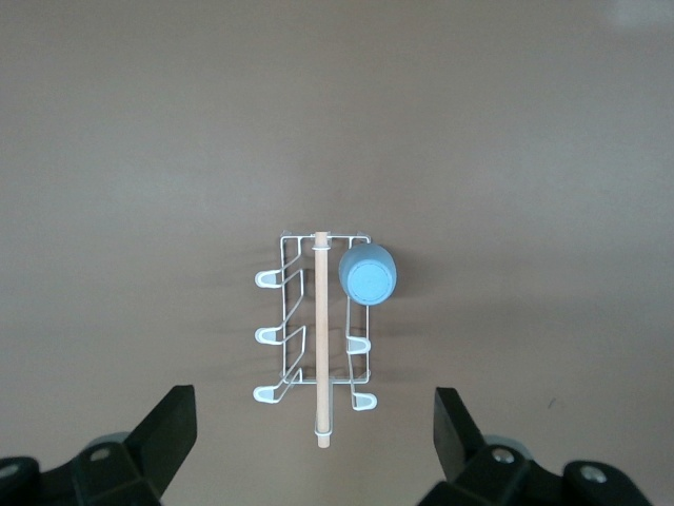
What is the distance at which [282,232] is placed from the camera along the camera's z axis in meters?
0.620

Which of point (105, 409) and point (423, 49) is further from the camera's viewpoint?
point (105, 409)

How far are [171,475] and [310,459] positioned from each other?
1.930 ft

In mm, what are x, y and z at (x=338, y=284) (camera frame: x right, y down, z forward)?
(-3, 41, 627)

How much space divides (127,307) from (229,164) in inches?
10.69

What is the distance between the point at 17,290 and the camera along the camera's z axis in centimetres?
62.6

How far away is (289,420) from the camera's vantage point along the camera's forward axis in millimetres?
652

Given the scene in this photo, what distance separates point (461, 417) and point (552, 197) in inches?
22.98

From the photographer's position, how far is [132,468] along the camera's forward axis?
0.326 ft

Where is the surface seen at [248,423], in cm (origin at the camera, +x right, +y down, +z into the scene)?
(-14.8, 26.6, 65.2)

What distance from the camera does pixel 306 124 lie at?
1.979 ft

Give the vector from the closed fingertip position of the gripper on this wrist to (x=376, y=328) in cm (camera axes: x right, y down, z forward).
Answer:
(6.7, 4.8, 47.3)

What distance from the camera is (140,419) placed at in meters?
0.650

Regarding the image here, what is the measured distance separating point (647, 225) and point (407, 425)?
486mm

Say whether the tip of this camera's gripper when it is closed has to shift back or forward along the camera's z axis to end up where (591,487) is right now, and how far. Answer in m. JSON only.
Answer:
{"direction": "back", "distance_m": 0.072}

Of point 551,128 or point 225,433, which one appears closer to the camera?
point 551,128

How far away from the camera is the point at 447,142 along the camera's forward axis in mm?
607

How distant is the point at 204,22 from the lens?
587mm

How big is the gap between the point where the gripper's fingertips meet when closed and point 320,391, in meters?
0.315

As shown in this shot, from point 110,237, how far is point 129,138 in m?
0.152

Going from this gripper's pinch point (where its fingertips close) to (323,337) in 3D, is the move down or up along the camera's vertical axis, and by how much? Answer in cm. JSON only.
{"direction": "down", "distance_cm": 2.8}

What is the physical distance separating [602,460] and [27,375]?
3.070 ft

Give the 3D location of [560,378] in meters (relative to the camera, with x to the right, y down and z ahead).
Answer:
(0.352, 0.194, 0.647)

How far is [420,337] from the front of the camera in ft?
2.096
